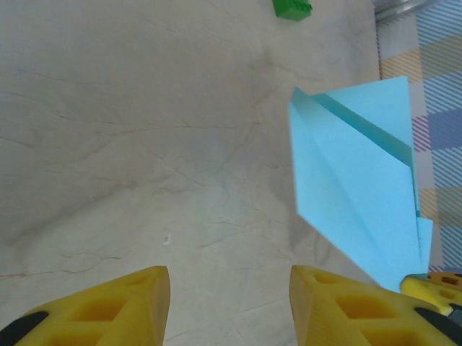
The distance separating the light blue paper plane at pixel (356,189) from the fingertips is 0.162 m.
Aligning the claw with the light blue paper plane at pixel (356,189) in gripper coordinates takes 0.100 m to the right and 0.034 m down.
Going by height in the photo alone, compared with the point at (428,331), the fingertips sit higher.
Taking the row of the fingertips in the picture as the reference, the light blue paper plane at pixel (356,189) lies above it.
